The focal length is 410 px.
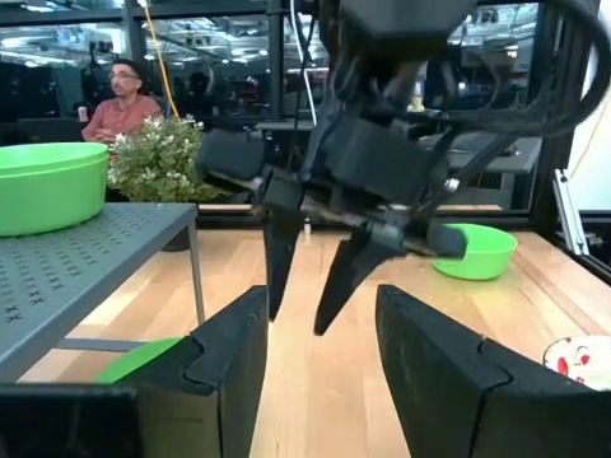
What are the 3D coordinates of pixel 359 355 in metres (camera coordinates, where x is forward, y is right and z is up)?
(0.403, 0.052, -0.124)

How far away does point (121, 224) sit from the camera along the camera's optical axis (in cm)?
31.8

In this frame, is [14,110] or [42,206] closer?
[42,206]

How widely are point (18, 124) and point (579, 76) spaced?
11.419 ft

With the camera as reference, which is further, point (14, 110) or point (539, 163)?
point (14, 110)

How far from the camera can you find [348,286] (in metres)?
0.274

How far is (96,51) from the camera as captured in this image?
2930mm

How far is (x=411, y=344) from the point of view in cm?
8.2

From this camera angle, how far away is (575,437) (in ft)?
0.145

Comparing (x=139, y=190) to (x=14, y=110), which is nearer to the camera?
(x=139, y=190)

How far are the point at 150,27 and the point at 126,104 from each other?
916 mm

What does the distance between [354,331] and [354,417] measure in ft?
0.424

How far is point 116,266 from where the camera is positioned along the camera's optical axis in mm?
241

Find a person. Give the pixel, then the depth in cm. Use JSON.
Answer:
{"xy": [125, 102], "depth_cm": 224.7}

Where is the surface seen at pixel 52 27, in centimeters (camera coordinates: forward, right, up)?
(287.2, -181.8, 145.0)

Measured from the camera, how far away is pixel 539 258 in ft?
2.101

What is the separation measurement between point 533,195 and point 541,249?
4.10 inches

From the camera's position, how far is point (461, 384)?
65 millimetres
